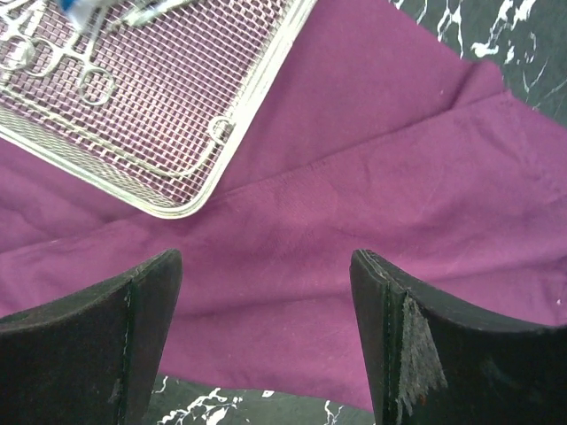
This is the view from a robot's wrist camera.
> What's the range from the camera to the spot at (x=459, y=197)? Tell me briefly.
The spot at (x=459, y=197) has a depth from the camera of 12in.
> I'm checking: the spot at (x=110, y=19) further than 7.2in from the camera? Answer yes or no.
yes
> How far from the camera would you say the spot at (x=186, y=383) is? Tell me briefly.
From where the picture was taken, the spot at (x=186, y=383) is about 11in away.
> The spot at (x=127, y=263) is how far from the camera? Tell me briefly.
From where the picture was taken, the spot at (x=127, y=263) is about 11in away.
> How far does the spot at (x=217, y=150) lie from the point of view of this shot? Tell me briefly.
The distance between the lens and the spot at (x=217, y=150) is 11in.
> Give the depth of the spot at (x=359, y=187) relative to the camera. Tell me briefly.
The z-distance from the camera to the spot at (x=359, y=187) is 11in.
